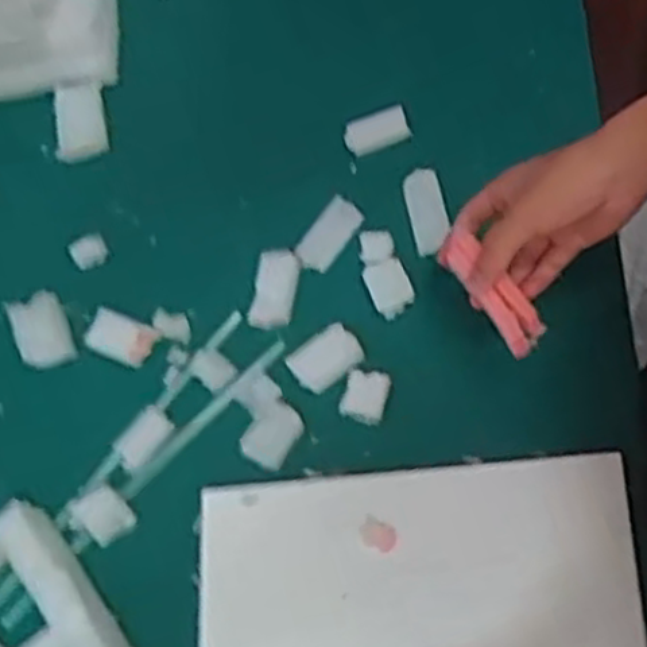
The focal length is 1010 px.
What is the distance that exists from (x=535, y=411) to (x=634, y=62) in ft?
2.096

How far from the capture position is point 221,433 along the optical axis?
749mm

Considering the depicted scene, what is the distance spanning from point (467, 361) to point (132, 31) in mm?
401

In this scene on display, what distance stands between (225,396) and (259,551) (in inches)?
4.50

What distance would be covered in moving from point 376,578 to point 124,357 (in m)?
0.252

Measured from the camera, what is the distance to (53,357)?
78.9cm

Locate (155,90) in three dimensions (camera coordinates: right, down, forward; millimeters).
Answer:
(-139, -198, 886)

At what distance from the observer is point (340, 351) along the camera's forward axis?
749 mm

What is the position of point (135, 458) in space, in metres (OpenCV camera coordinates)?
(-0.129, 0.095, 0.747)

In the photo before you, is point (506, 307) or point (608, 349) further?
point (608, 349)

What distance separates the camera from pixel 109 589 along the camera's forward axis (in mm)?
728

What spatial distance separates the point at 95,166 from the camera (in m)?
0.867

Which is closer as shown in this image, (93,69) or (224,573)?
(224,573)

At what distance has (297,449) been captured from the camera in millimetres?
740

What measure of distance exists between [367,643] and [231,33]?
0.524 metres

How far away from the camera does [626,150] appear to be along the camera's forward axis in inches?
21.93

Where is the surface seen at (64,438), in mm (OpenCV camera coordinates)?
(-193, 87, 818)

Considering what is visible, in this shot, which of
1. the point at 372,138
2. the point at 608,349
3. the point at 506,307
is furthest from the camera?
the point at 372,138

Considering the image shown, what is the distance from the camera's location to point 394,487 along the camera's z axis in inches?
28.33

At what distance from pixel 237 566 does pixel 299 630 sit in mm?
61

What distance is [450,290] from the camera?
76.1cm

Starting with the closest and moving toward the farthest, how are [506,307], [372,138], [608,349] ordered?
[506,307] → [608,349] → [372,138]
